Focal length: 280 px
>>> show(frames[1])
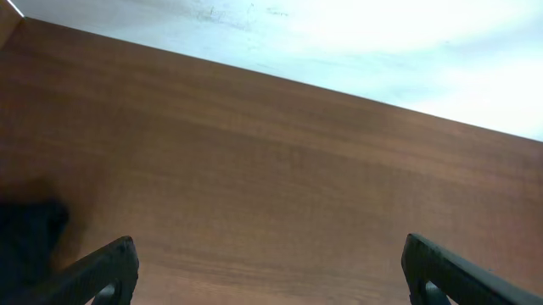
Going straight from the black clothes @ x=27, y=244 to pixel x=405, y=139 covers 69.6 cm.
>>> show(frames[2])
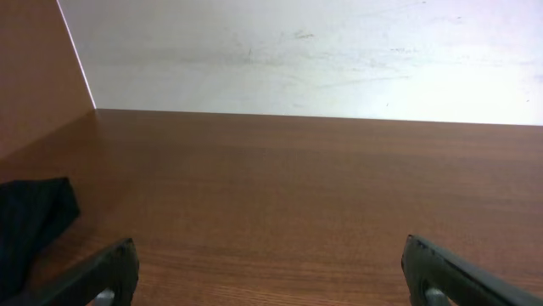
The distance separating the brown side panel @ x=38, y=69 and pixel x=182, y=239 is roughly 48.5 cm.
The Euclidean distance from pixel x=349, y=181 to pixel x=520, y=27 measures 42.3 cm.
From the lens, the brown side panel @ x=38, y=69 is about 53.0 cm away.
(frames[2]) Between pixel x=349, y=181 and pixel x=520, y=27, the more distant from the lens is pixel x=520, y=27.
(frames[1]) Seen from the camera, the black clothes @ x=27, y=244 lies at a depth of 38.7 cm.
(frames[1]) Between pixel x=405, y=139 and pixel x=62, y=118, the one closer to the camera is pixel x=62, y=118.
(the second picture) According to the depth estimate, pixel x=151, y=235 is 32.7 cm from the camera.
